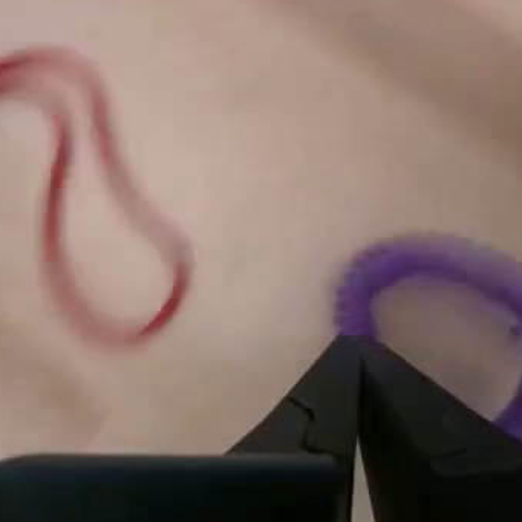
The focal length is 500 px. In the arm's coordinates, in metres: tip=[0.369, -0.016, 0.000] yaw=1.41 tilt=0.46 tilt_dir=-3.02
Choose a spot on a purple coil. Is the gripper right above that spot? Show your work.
Purple coil: at (440, 257)
Spot straight below the gripper: (365, 351)
Offset right in the image ≈ 0.019 m
Offset up in the image ≈ 0.022 m
Image right, in the arm's axes = (cos(yaw), sin(yaw)) = (cos(1.41), sin(1.41)) = (0.160, 0.987)
Image up, in the arm's axes = (-sin(yaw), cos(yaw)) = (-0.987, 0.160)
Move = offset right × image right + offset up × image up = 0.019 × (0.160, 0.987) + 0.022 × (-0.987, 0.160) = (-0.019, 0.022) m
Target = tip + move = (0.369, -0.016) + (-0.019, 0.022) = (0.350, 0.006) m
Distance to move = √((-0.019)² + 0.022²) = 0.029 m
Lined up (within 0.02 m)? 0.029 ≥ 0.02, so no
